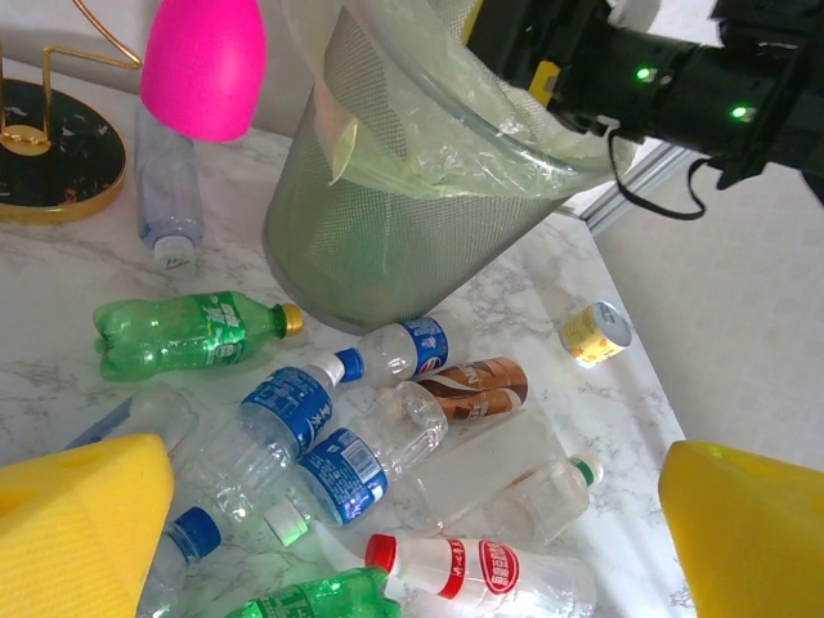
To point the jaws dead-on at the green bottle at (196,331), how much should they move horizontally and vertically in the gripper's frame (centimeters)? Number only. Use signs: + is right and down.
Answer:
-16.9, 13.3
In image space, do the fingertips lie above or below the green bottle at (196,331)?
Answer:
below
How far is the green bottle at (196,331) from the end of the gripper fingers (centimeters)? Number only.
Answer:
33.3
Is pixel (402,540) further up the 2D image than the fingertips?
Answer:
no
